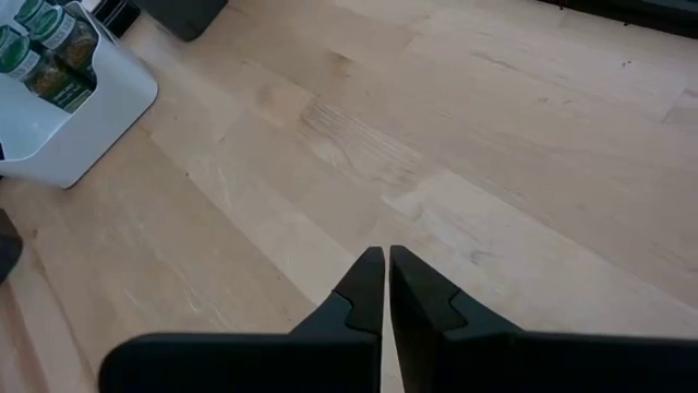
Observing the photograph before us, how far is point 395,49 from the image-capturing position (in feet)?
1.04

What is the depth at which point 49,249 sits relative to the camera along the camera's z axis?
1.325 ft

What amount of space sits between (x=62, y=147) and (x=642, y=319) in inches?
20.99

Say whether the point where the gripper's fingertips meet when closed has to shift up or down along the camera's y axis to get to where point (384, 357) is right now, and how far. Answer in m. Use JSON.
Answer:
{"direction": "down", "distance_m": 0.088}

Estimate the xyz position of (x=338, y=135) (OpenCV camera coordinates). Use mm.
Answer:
(-9, -54, 309)

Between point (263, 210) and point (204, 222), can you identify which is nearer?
point (263, 210)

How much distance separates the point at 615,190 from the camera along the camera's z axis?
0.710 ft

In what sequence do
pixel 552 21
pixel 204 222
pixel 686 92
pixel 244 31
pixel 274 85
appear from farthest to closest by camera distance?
pixel 244 31
pixel 274 85
pixel 204 222
pixel 552 21
pixel 686 92

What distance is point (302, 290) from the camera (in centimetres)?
27.1

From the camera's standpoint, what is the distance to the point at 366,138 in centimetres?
29.7

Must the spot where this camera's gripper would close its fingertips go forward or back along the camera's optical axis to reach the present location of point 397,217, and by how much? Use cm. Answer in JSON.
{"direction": "forward", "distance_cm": 15.4}

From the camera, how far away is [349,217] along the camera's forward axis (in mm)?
278

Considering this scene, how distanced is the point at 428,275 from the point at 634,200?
0.20 m

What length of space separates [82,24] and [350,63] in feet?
0.93

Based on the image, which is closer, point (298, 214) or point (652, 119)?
point (652, 119)

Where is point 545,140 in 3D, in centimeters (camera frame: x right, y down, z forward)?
(13.7, -3.9, 24.2)

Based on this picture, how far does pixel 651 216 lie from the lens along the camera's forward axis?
0.20 metres

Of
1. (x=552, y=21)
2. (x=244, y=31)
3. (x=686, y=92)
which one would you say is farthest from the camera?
(x=244, y=31)

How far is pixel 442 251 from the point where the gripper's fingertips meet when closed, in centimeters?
14.5

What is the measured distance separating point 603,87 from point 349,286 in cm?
25.8

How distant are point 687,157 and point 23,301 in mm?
611

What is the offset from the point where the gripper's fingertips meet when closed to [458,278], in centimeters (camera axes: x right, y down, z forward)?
(6.2, 3.6, 12.4)

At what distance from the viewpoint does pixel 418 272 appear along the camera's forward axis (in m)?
0.08

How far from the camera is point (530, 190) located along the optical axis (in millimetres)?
235

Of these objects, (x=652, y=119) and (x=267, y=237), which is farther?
(x=267, y=237)

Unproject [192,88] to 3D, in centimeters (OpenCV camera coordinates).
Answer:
(-18.3, -12.6, 40.8)

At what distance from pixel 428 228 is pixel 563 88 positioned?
0.457 feet
